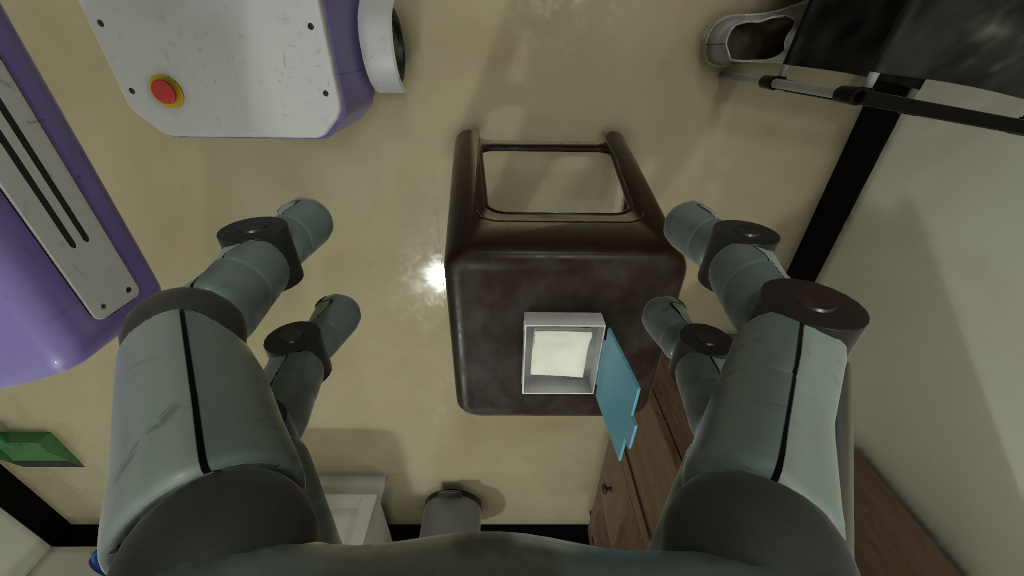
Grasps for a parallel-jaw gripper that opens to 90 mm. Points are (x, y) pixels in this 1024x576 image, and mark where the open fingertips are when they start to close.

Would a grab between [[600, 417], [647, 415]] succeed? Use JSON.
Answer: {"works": true}

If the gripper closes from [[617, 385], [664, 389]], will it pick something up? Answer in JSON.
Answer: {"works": false, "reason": "off_balance"}

